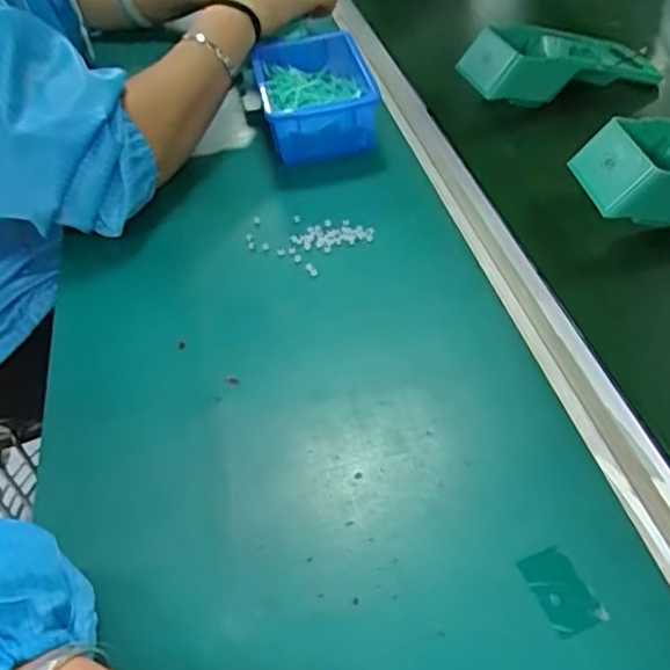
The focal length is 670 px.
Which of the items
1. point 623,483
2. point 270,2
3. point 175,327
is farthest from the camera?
point 270,2

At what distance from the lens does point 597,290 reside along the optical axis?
46.0 cm

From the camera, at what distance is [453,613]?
0.307 metres

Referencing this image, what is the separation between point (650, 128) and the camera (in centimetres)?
50.7

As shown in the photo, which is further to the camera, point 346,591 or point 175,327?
point 175,327

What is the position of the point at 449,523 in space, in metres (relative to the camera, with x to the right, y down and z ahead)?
(0.058, 0.096, 0.339)

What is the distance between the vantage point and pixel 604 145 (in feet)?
1.616

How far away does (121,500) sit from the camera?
0.371 metres

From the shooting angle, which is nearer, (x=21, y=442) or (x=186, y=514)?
(x=186, y=514)

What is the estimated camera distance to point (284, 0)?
0.686m

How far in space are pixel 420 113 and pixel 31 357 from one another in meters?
0.448

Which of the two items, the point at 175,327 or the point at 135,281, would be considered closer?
the point at 175,327

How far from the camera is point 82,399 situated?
0.434 meters

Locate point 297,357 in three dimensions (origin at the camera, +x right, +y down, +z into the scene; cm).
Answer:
(-2.4, 1.4, 42.4)

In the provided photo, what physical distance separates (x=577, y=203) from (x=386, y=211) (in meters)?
0.156

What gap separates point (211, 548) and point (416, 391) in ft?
0.479

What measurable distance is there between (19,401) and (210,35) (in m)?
0.435

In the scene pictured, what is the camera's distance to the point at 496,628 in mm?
301

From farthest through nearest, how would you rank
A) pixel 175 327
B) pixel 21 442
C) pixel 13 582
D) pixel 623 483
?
1. pixel 21 442
2. pixel 175 327
3. pixel 623 483
4. pixel 13 582

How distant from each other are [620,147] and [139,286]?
367mm

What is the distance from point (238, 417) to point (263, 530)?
0.080 m

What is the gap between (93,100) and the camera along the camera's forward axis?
47.0 centimetres

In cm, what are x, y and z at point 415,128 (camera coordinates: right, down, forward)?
(7.0, -17.9, 57.6)
